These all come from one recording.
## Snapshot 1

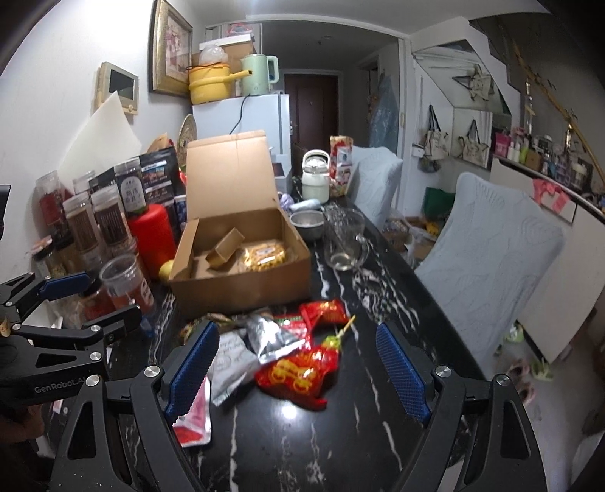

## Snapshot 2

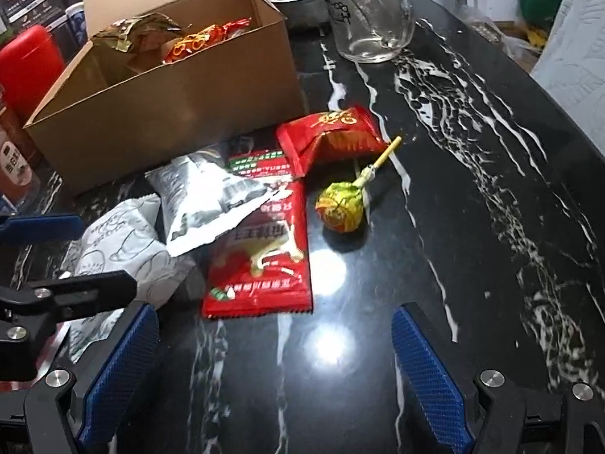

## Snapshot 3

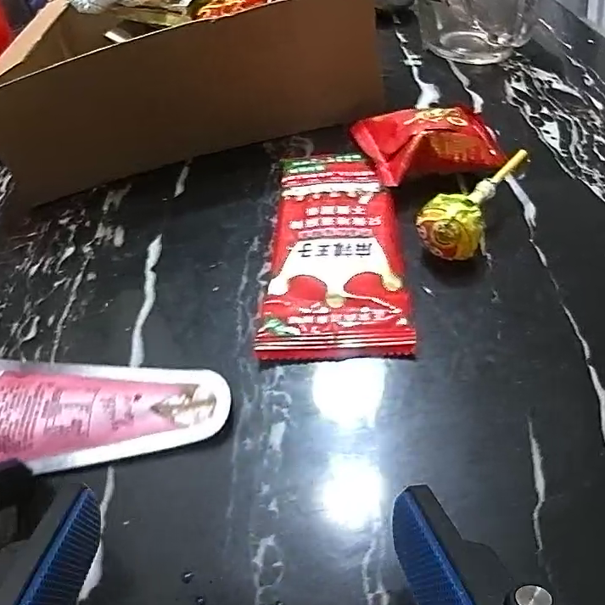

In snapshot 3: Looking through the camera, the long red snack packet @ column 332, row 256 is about 8.4 in away.
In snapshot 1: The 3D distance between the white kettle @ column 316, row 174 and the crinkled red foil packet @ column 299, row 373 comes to 26.0 in.
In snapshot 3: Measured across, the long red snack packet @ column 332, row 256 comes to 2.2 in.
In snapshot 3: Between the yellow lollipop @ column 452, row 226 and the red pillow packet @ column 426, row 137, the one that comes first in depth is the yellow lollipop.
